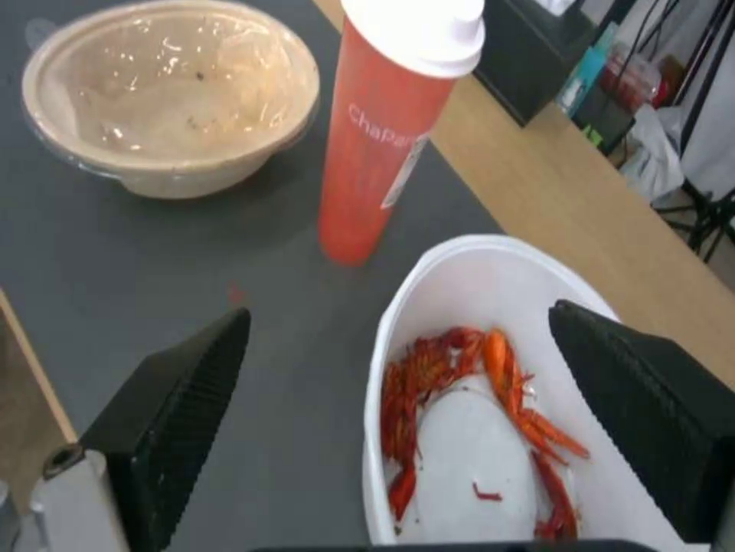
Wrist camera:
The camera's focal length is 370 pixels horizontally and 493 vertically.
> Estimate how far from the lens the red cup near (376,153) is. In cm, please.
Depth: 24.5 centimetres.
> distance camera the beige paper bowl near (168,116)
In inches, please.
Close to 13.1 inches.
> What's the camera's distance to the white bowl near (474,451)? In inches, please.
11.9 inches.
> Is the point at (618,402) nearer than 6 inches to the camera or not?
yes
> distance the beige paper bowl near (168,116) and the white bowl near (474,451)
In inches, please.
About 13.6 inches.
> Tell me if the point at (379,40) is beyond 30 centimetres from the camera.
no
